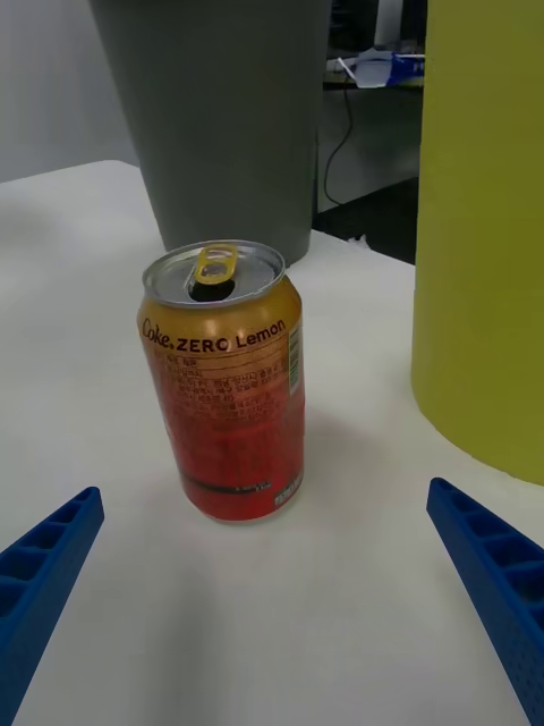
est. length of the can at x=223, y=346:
13 cm
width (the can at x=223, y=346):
6 cm
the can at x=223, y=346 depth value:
16 cm
